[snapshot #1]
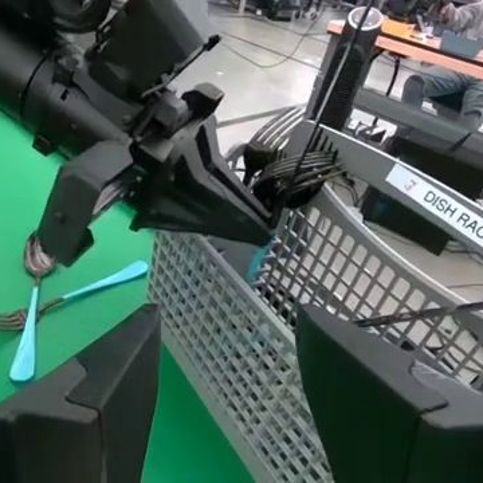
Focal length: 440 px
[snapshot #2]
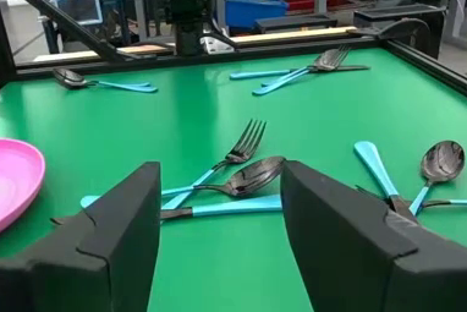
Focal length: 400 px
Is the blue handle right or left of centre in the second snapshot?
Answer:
Right
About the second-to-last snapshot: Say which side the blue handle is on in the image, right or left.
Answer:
Left
